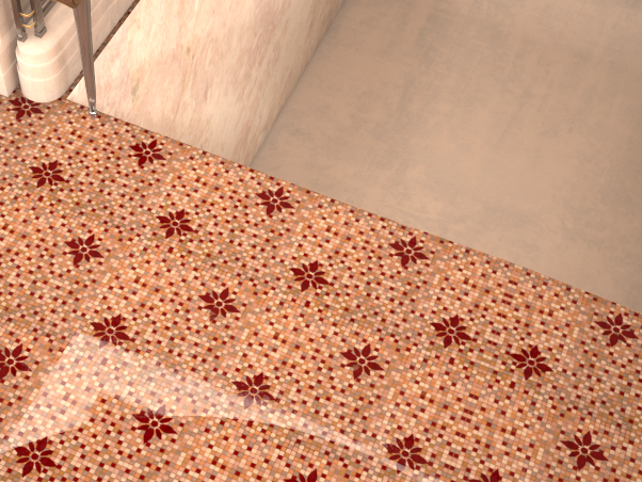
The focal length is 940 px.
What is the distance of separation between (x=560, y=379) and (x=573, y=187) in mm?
4860

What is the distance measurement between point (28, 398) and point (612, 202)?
6.01 metres

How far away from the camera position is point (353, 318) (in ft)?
11.5

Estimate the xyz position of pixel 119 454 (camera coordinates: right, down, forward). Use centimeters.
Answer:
(-67, 72, 307)

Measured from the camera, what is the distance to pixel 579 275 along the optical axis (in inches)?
297

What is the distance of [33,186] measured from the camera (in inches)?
145

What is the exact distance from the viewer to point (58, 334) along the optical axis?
3.31 metres

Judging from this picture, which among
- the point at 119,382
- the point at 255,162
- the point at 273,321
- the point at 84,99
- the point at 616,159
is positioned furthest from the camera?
the point at 616,159

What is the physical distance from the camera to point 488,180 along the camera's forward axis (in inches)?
315

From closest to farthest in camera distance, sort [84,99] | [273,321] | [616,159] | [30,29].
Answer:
[273,321]
[30,29]
[84,99]
[616,159]

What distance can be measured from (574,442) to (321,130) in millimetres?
5137

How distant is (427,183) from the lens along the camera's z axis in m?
7.90

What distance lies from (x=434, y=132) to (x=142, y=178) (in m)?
4.83

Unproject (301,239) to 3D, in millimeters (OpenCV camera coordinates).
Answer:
(-78, -5, 3692)

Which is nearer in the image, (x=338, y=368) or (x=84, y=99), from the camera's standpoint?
(x=338, y=368)

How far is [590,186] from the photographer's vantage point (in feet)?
26.6

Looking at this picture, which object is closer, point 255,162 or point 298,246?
point 298,246

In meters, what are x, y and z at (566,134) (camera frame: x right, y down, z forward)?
(2.10, -0.90, 8.42)

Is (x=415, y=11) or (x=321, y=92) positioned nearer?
(x=321, y=92)

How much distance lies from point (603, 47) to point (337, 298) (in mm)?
6439

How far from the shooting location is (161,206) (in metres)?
3.70

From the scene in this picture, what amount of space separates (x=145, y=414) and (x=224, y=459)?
1.04 ft

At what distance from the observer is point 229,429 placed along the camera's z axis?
3.18 metres
